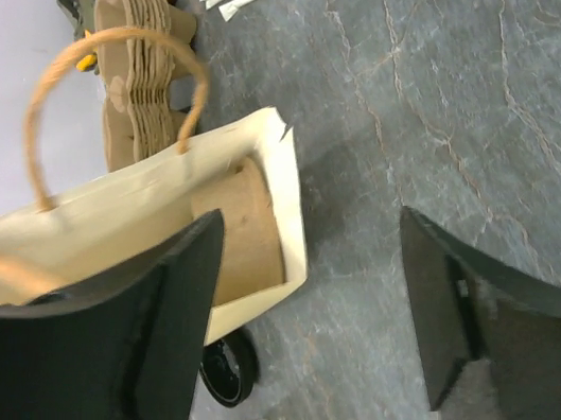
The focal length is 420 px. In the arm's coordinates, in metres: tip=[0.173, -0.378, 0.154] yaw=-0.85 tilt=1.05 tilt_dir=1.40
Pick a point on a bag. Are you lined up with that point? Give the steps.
Bag: at (72, 234)
Spot straight below the gripper: (489, 175)
Offset right in the image ~ -0.143 m
Offset up in the image ~ -0.028 m
Image right, in the arm's axes = (cos(yaw), sin(yaw)) = (cos(-0.85), sin(-0.85)) = (0.660, -0.751)
Image up, in the arm's axes = (-sin(yaw), cos(yaw)) = (0.751, 0.660)
Move = offset right * image right + offset up * image up = -0.143 * (0.660, -0.751) + (-0.028) * (0.751, 0.660) = (-0.115, 0.089) m
New position = tip + move = (0.173, -0.378) + (-0.115, 0.089) = (0.058, -0.289) m
Distance to move = sqrt((-0.115)**2 + 0.089**2) = 0.145 m
Lined up (within 0.02 m)? 0.145 >= 0.02, so no
